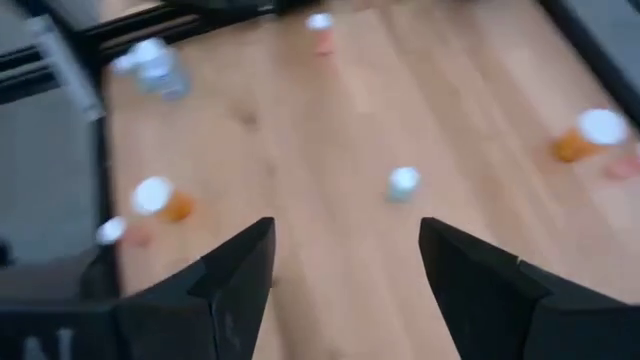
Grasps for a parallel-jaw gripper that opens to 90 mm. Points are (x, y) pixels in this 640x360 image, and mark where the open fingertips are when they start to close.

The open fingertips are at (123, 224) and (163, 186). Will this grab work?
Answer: No

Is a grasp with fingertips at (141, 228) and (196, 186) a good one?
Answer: Yes

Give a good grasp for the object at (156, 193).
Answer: [[150, 224], [178, 180]]

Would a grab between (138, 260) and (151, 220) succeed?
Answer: No

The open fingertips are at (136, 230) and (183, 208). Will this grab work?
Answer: No

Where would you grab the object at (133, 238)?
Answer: [[119, 252], [135, 216]]

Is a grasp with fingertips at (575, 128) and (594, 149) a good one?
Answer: No

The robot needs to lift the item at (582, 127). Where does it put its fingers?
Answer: [[564, 119], [607, 158]]

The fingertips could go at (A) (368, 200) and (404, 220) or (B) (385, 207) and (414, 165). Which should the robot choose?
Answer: B

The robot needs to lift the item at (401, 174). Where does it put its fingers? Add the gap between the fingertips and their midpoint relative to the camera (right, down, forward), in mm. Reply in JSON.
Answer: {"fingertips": [[383, 179], [419, 194]], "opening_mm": 47, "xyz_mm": [100, 9, 404]}

